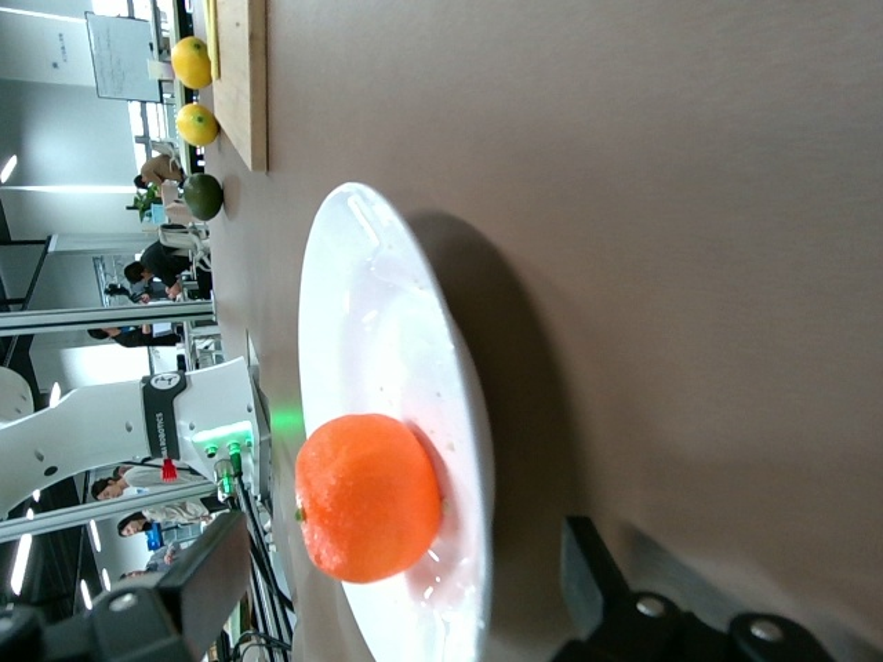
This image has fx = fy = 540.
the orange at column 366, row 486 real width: 60 millimeters.
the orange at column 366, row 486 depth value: 214 millimeters.
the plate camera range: 265 millimeters.
